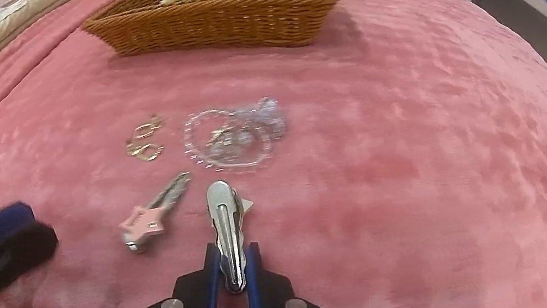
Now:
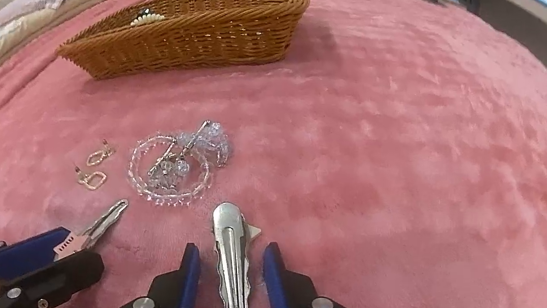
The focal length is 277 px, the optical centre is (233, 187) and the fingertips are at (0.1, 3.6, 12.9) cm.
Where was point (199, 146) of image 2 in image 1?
[256, 120]
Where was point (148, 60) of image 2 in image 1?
[180, 38]
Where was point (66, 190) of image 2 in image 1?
[117, 162]
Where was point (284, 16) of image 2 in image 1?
[322, 5]
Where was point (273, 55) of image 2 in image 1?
[306, 39]
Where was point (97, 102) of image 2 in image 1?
[131, 77]
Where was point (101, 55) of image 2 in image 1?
[131, 32]
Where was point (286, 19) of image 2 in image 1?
[323, 7]
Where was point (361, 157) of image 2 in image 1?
[397, 135]
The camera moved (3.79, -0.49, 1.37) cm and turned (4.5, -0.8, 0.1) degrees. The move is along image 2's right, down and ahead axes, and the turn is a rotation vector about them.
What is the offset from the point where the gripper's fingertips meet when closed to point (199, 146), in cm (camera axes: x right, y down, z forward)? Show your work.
Same point in image 1: (256, 120)
Lens distortion: small
Without the rotation = (256, 120) rotated by (-4.5, 0.8, -0.1) degrees = (259, 143)
Shift in x = 259 - 199 = 60 px
Pixels from centre = 259 - 233 = 26 px
Depth = (focal length · move right - pixels from centre · move ahead) / shift = (277 · 3.79 - 26 · 1.37) / 60 = (1049.83 - 35.62) / 60 = 1014.21 / 60 = 16.9 cm
Right of the camera = (x - centre x) · depth / focal length = (199 - 233) · 16.9 / 277 = -2.1 cm
Down from the camera = (y - centre y) · depth / focal length = (146 - 187) · 16.9 / 277 = -2.5 cm
Offset = (right, down, depth) - fingertips = (-2.1, -2.5, 16.9) - (0.1, 3.6, 12.9) = (-2.2, -6.1, 4.0) cm
Between the fingers? no
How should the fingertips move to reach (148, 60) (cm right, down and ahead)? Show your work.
Same point in image 1: (180, 38)
Lens distortion: too large to triangulate
Depth ≈ 25.6 cm
Right of the camera ≈ -8.7 cm
Down from the camera ≈ -13.1 cm
Offset = (right, down, depth) - fingertips = (-8.7, -13.1, 25.6) - (0.1, 3.6, 12.9) = (-8.8, -16.7, 12.7) cm
Between the fingers? no
